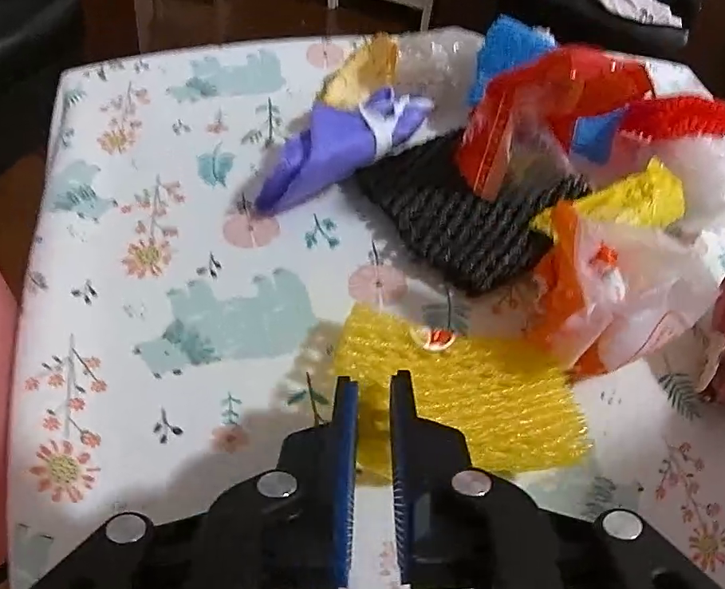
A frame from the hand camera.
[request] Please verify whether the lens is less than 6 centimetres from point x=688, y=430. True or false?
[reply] False
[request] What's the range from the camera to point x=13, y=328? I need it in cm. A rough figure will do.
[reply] 16
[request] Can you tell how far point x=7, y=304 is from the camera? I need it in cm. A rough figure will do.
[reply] 16
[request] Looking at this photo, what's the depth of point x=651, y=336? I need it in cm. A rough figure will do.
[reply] 15
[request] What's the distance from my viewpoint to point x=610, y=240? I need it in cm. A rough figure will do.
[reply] 16
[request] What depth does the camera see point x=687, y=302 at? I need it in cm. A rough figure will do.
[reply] 15
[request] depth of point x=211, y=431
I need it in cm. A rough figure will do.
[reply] 15
